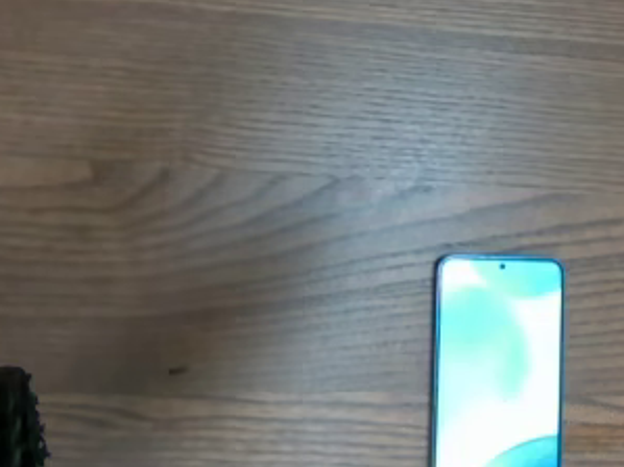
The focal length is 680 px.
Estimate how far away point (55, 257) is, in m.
0.355
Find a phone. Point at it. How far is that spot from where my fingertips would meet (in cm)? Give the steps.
Where the fingertips would meet: pixel (364, 407), depth ≈ 9.5 cm
Phone: pixel (497, 290), depth ≈ 38.3 cm
Forward = object depth − fingertip depth = 38.3 − 9.5 = 28.8 cm
Right of the fingertips ≈ 7.2 cm
Down from the fingertips ≈ 3.6 cm
Distance = √(forward² + right² + down²) = √(28.8² + 7.2² + 3.6²) = 29.9 cm
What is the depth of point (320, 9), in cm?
38.6
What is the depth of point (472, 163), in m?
0.395
